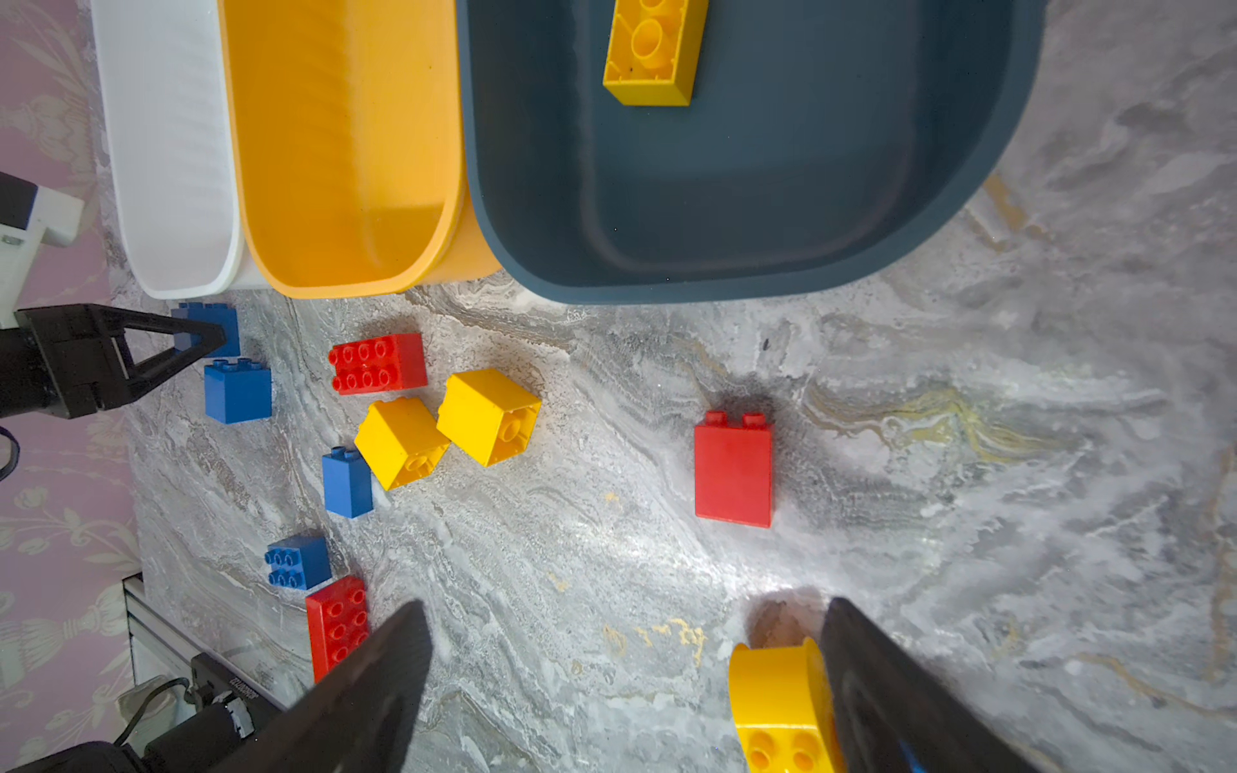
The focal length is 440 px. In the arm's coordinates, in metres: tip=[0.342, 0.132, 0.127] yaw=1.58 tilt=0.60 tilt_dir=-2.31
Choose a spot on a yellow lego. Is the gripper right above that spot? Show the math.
Yellow lego: at (487, 414)
Where the gripper would land: (723, 486)
Offset right in the image: about -0.115 m
Offset up in the image: about 0.024 m
Image right, in the arm's axes = (cos(yaw), sin(yaw)) = (cos(1.58), sin(1.58)) = (-0.009, 1.000)
Image up, in the arm's axes = (-sin(yaw), cos(yaw)) = (-1.000, -0.009)
Move = offset right * image right + offset up * image up = -0.115 * (-0.009, 1.000) + 0.024 * (-1.000, -0.009) = (-0.023, -0.115) m
Goal = tip + move = (0.342, 0.132) + (-0.023, -0.115) = (0.319, 0.017) m
Distance to move = sqrt((-0.023)^2 + (-0.115)^2) = 0.117 m
Lined up (within 0.02 m)? 0.117 >= 0.02, so no
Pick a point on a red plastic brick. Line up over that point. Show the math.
Red plastic brick: at (732, 449)
Where the gripper would land: (723, 486)
Offset right in the image: about 0.004 m
Offset up in the image: about 0.015 m
Image right, in the arm's axes = (cos(yaw), sin(yaw)) = (cos(1.58), sin(1.58)) = (-0.009, 1.000)
Image up, in the arm's axes = (-sin(yaw), cos(yaw)) = (-1.000, -0.009)
Move = offset right * image right + offset up * image up = 0.004 * (-0.009, 1.000) + 0.015 * (-1.000, -0.009) = (-0.015, 0.004) m
Goal = tip + move = (0.342, 0.132) + (-0.015, 0.004) = (0.327, 0.136) m
Distance to move = sqrt((-0.015)^2 + 0.004^2) = 0.016 m
Already lined up (within 0.02 m)? 0.016 < 0.02, so yes
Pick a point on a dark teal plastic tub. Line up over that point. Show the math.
Dark teal plastic tub: at (844, 130)
Where the gripper would land: (723, 486)
Offset right in the image: about 0.042 m
Offset up in the image: about 0.130 m
Image right, in the arm's axes = (cos(yaw), sin(yaw)) = (cos(1.58), sin(1.58)) = (-0.009, 1.000)
Image up, in the arm's axes = (-sin(yaw), cos(yaw)) = (-1.000, -0.009)
Move = offset right * image right + offset up * image up = 0.042 * (-0.009, 1.000) + 0.130 * (-1.000, -0.009) = (-0.130, 0.041) m
Goal = tip + move = (0.342, 0.132) + (-0.130, 0.041) = (0.212, 0.173) m
Distance to move = sqrt((-0.130)^2 + 0.041^2) = 0.136 m
Already lined up (within 0.02 m)? 0.136 >= 0.02, so no
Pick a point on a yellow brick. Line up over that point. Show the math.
Yellow brick: at (401, 444)
Where the gripper would land: (723, 486)
Offset right in the image: about -0.182 m
Offset up in the image: about 0.003 m
Image right, in the arm's axes = (cos(yaw), sin(yaw)) = (cos(1.58), sin(1.58)) = (-0.009, 1.000)
Image up, in the arm's axes = (-sin(yaw), cos(yaw)) = (-1.000, -0.009)
Move = offset right * image right + offset up * image up = -0.182 * (-0.009, 1.000) + 0.003 * (-1.000, -0.009) = (-0.001, -0.182) m
Goal = tip + move = (0.342, 0.132) + (-0.001, -0.182) = (0.341, -0.050) m
Distance to move = sqrt((-0.001)^2 + (-0.182)^2) = 0.182 m
Already lined up (within 0.02 m)? 0.182 >= 0.02, so no
